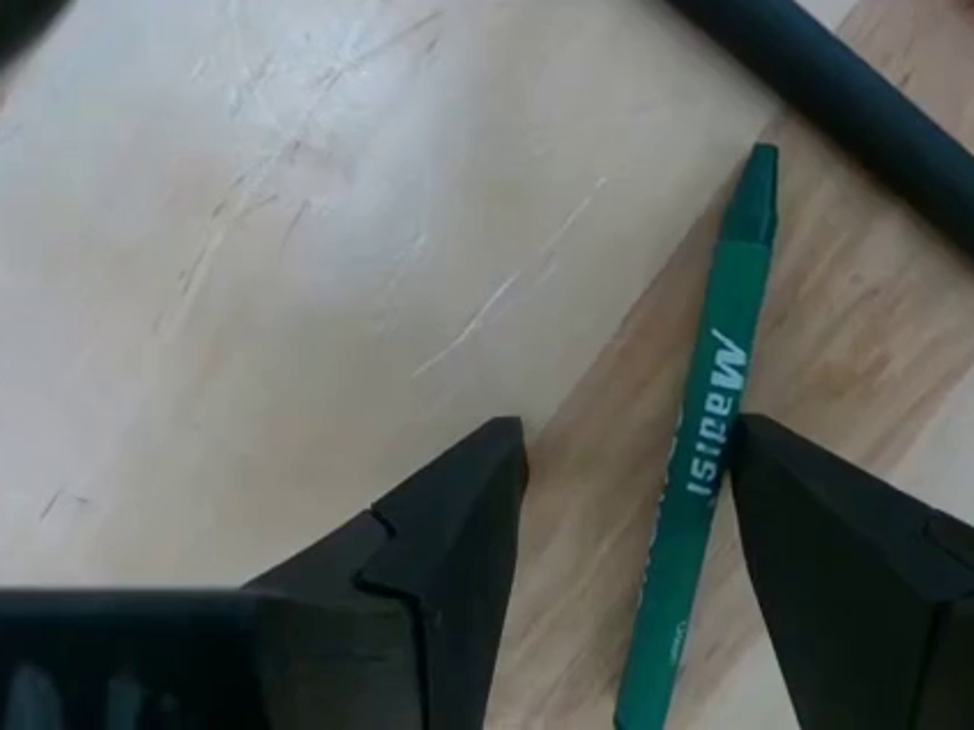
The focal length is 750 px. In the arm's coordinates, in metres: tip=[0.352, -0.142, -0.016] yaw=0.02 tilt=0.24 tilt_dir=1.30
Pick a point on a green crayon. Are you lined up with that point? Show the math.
Green crayon: pixel (708, 443)
Spot straight below the gripper: (631, 453)
Gap right in the image ≈ 0.007 m
Gap up in the image ≈ 0.006 m
Image right, in the arm's axes = (cos(yaw), sin(yaw)) = (cos(0.02), sin(0.02)) = (1.000, 0.020)
Image up, in the arm's axes = (-sin(yaw), cos(yaw)) = (-0.020, 1.000)
Move = gap right × image right + gap up × image up = 0.007 × (1.000, 0.020) + 0.006 × (-0.020, 1.000) = (0.007, 0.006) m
Target = tip + move = (0.352, -0.142) + (0.007, 0.006) = (0.359, -0.136) m
Distance to move = √(0.007² + 0.006²) = 0.009 m
Lined up (within 0.02 m)? 0.009 < 0.02, so yes
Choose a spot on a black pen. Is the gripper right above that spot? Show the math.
Black pen: pixel (926, 178)
Spot straight below the gripper: (631, 453)
Gap right in the image ≈ 0.033 m
Gap up in the image ≈ 0.038 m
Image right, in the arm's axes = (cos(yaw), sin(yaw)) = (cos(0.02), sin(0.02)) = (1.000, 0.020)
Image up, in the arm's axes = (-sin(yaw), cos(yaw)) = (-0.020, 1.000)
Move = gap right × image right + gap up × image up = 0.033 × (1.000, 0.020) + 0.038 × (-0.020, 1.000) = (0.032, 0.039) m
Target = tip + move = (0.352, -0.142) + (0.032, 0.039) = (0.384, -0.103) m
Distance to move = √(0.032² + 0.039²) = 0.050 m
Lined up (within 0.02 m)? 0.050 ≥ 0.02, so no
